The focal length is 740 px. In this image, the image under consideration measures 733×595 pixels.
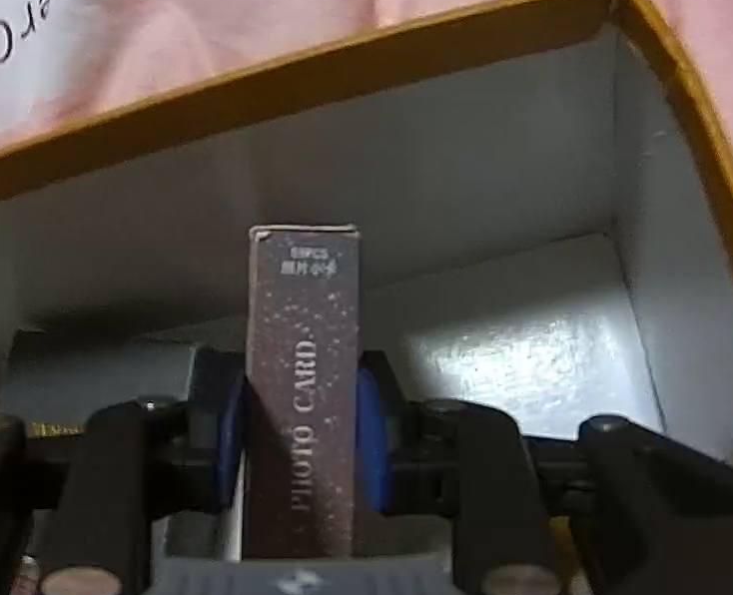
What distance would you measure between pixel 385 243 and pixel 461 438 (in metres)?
0.122

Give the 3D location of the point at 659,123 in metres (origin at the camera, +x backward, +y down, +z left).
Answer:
(-0.138, -0.033, -0.059)

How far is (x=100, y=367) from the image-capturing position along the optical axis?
22.0 cm

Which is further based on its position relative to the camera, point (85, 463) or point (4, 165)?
point (4, 165)

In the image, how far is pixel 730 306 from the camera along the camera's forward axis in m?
0.122

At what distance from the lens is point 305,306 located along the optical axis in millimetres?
137

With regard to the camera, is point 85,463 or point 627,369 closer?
point 85,463

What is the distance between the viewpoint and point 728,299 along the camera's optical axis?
12.2cm

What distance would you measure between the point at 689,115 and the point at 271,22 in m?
0.193

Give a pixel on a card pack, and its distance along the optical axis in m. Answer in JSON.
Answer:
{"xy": [305, 381], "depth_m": 0.133}

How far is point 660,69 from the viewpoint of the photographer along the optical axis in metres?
0.126

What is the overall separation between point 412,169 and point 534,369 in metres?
0.075

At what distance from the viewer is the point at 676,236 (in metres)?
0.148

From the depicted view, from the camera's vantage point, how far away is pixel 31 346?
229mm

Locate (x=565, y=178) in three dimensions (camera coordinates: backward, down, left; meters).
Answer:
(-0.193, -0.031, -0.053)

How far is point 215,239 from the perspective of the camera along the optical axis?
198mm

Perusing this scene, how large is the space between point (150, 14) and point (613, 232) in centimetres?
21.3
